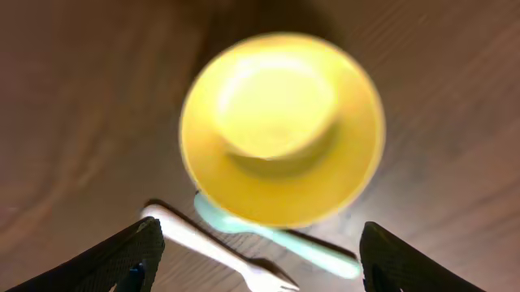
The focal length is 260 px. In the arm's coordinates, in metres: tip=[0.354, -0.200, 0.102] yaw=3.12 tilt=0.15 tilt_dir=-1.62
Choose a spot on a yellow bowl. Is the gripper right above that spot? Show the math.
Yellow bowl: at (280, 122)
Spot straight below the gripper: (257, 151)
Gap right in the picture ≈ 0.016 m
Gap up in the picture ≈ 0.023 m
Picture right, in the arm's axes = (cos(yaw), sin(yaw)) = (cos(3.12), sin(3.12)) = (-1.000, 0.022)
Picture up, in the arm's axes = (-sin(yaw), cos(yaw)) = (-0.022, -1.000)
Move = gap right · picture right + gap up · picture up = 0.016 · (-1.000, 0.022) + 0.023 · (-0.022, -1.000) = (-0.017, -0.023) m
New position = tip + move = (0.354, -0.200) + (-0.017, -0.023) = (0.337, -0.223) m
Length of the move = √((-0.017)² + (-0.023)²) = 0.029 m
Lined up (within 0.02 m)? 0.029 ≥ 0.02, so no
